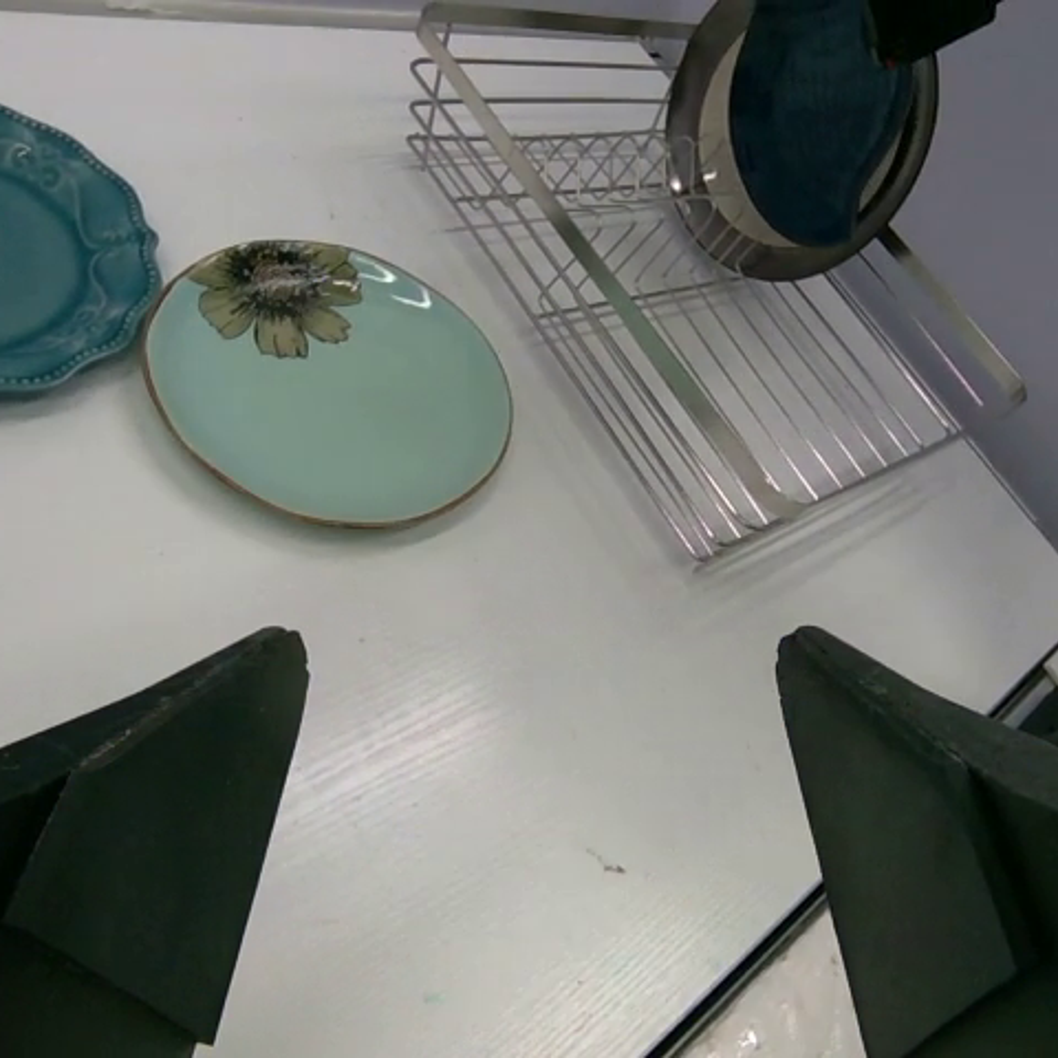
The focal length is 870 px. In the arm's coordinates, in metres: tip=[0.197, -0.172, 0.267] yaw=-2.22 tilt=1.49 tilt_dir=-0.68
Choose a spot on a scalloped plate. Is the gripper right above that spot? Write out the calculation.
Scalloped plate: pixel (12, 276)
Spot straight below the gripper: (296, 910)
Offset right in the picture ≈ -0.192 m
Offset up in the picture ≈ 0.280 m
Picture right, in the arm's axes = (cos(yaw), sin(yaw)) = (cos(-2.22), sin(-2.22)) = (-0.605, -0.797)
Picture up, in the arm's axes = (-sin(yaw), cos(yaw)) = (0.797, -0.605)
Move = offset right × picture right + offset up × picture up = -0.192 × (-0.605, -0.797) + 0.280 × (0.797, -0.605) = (0.339, -0.016) m
Target = tip + move = (0.197, -0.172) + (0.339, -0.016) = (0.536, -0.188) m
Distance to move = √(0.339² + (-0.016)²) = 0.339 m
Lined up (within 0.02 m)? 0.339 ≥ 0.02, so no
